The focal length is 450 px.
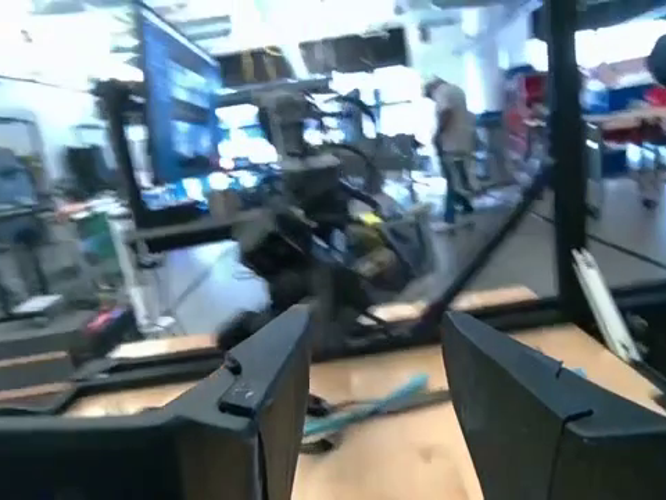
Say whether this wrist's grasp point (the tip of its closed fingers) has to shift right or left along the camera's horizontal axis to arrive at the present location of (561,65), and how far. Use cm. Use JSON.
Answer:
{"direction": "right", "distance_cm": 26.9}

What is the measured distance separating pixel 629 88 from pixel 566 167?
3.67 metres

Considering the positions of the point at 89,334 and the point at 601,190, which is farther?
the point at 601,190

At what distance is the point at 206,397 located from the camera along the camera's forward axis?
6.3 centimetres

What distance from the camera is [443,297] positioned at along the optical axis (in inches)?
24.66

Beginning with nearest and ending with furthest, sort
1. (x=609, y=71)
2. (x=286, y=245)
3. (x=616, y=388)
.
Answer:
(x=286, y=245) < (x=616, y=388) < (x=609, y=71)

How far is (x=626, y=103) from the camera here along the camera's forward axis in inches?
136.06

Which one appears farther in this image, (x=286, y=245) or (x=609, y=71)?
(x=609, y=71)

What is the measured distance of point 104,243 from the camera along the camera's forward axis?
4187mm

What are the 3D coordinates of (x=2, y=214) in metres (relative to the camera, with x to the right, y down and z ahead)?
(-2.507, -0.268, 3.454)

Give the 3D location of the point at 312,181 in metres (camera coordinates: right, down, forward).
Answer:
(-0.019, -0.064, 0.424)

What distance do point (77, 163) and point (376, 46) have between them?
10.299ft

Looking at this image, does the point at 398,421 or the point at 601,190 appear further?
the point at 601,190

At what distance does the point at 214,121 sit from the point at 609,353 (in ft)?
4.54

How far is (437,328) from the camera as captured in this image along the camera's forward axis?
63.4 cm

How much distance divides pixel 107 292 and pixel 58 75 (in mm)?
2112

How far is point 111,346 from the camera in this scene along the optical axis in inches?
93.65

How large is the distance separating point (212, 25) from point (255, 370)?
16.360ft

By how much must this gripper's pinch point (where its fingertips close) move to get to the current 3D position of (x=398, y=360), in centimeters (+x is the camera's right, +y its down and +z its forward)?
(7.7, 13.2, 50.6)

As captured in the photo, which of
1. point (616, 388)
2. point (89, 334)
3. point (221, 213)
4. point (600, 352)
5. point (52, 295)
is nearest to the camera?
point (616, 388)

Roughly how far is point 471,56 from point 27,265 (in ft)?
15.28

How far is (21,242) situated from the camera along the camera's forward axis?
12.964 ft

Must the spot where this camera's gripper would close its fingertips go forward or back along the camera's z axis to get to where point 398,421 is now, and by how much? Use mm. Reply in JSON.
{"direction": "forward", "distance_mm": 375}

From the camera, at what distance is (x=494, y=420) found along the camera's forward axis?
0.255 feet

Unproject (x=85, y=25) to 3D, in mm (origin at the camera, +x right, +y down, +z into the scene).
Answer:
(-2325, -2105, 4274)

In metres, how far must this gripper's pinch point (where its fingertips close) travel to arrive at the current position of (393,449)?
0.38

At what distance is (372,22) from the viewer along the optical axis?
180.24 inches
